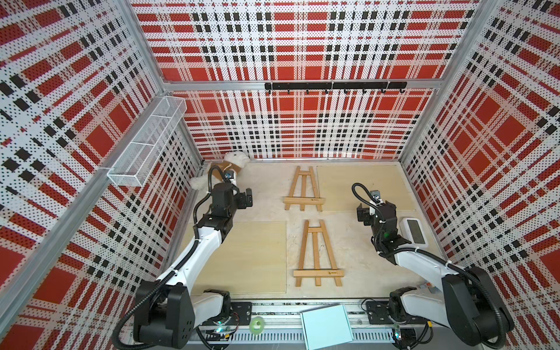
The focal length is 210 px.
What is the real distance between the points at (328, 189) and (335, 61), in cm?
57.6
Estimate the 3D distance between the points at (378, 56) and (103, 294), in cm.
124.3
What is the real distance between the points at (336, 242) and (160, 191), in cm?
78.9
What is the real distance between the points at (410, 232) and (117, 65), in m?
1.239
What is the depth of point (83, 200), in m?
0.553
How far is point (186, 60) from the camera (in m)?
0.850
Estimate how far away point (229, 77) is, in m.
0.903
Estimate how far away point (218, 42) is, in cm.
79.9
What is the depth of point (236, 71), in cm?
88.8
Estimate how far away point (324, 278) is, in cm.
81.8
